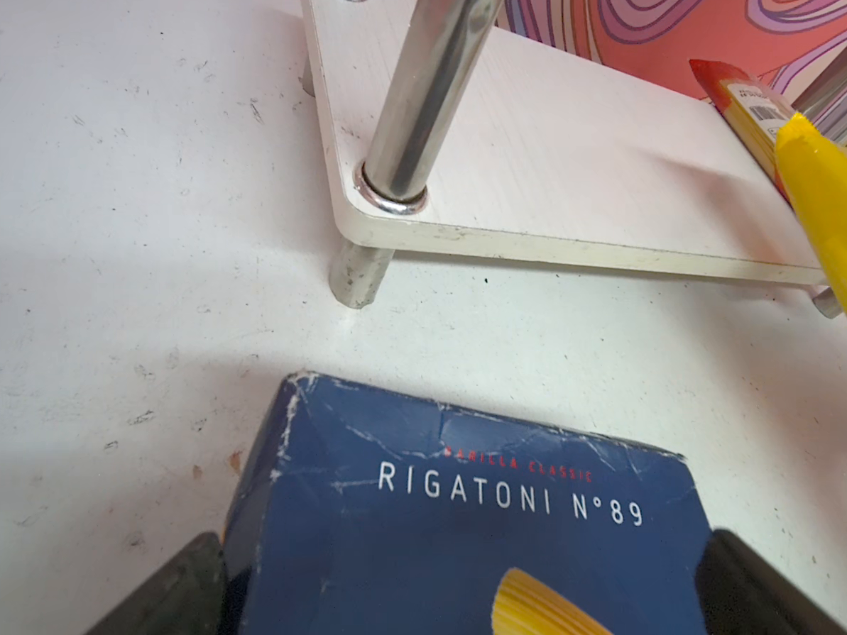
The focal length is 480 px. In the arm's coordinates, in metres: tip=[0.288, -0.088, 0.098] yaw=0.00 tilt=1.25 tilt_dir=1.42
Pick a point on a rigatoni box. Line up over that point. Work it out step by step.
Rigatoni box: pixel (439, 575)
Going straight down, the gripper lands at: (414, 595)
Offset right in the image ≈ 0.006 m
Offset up in the image ≈ 0.004 m
Image right, in the arm's axes = (cos(yaw), sin(yaw)) = (cos(0.00), sin(0.00)) = (1.000, 0.000)
Image up, in the arm's axes = (-sin(yaw), cos(yaw)) = (0.000, 1.000)
Move = offset right × image right + offset up × image up = 0.006 × (1.000, 0.000) + 0.004 × (0.000, 1.000) = (0.006, 0.004) m
Goal = tip + move = (0.288, -0.088) + (0.006, 0.004) = (0.294, -0.084) m
Distance to move = √(0.006² + 0.004²) = 0.007 m
Already lined up (within 0.02 m)? 0.007 < 0.02, so yes
